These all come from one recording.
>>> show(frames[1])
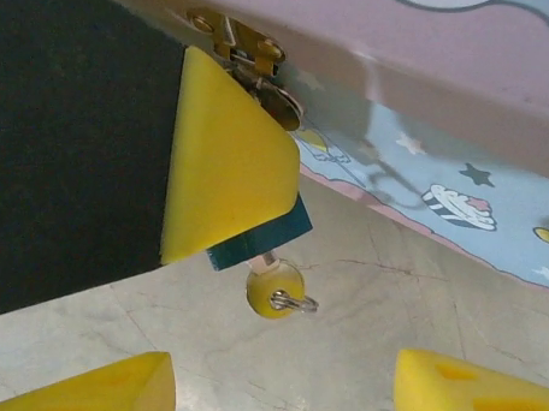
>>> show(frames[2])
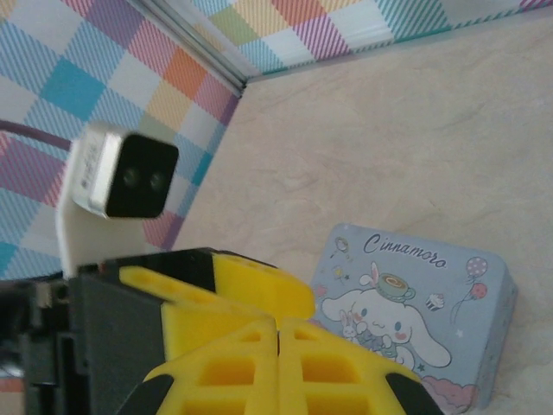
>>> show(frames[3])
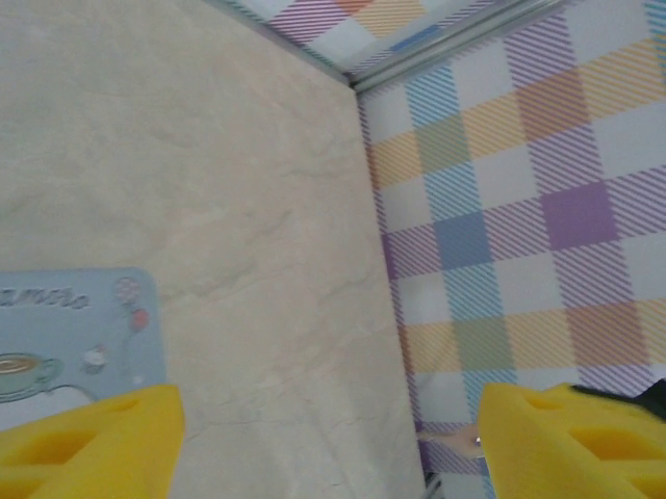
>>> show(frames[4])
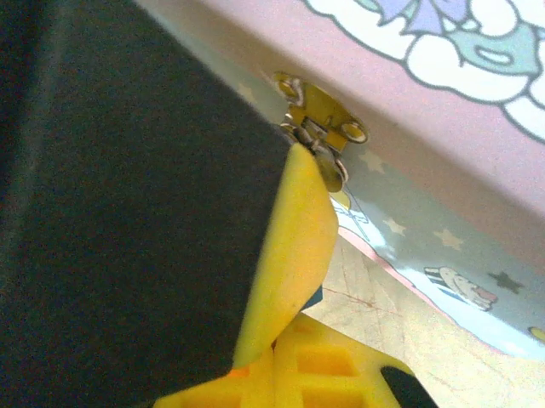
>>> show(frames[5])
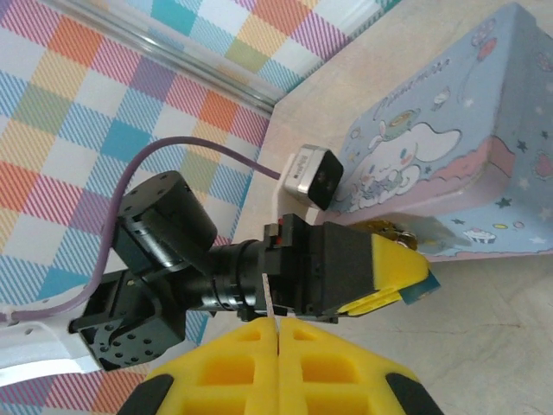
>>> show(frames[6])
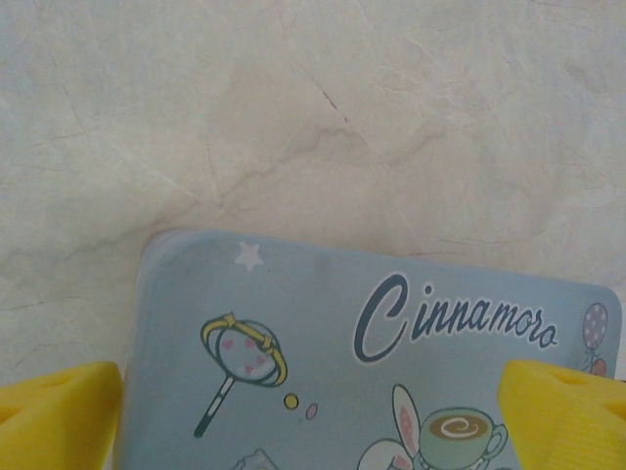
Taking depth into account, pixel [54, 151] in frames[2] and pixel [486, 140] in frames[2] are 703 mm apart.
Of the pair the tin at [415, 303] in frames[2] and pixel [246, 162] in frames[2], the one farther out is pixel [246, 162] in frames[2].
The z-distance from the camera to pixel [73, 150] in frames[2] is 154 mm.
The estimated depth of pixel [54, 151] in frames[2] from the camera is 635 mm.
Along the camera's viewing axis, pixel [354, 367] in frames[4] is 64 mm out.
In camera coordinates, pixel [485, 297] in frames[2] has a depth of 265 mm.
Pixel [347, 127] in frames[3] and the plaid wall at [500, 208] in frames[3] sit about 288 mm from each other.
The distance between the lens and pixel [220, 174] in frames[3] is 438 mm.
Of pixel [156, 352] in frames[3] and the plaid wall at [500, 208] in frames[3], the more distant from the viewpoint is the plaid wall at [500, 208] in frames[3].
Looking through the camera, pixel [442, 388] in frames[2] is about 259 mm away.
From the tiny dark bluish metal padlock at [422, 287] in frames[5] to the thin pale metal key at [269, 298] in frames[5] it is 96 mm.
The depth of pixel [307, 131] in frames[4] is 72 mm.
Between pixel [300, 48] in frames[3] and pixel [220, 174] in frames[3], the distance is 332 mm.
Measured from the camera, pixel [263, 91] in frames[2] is 763 mm away.
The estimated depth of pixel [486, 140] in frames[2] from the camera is 391 mm.
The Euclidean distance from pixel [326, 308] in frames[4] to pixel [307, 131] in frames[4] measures 105 mm.
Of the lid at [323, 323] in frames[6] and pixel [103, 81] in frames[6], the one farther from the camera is pixel [103, 81] in frames[6].
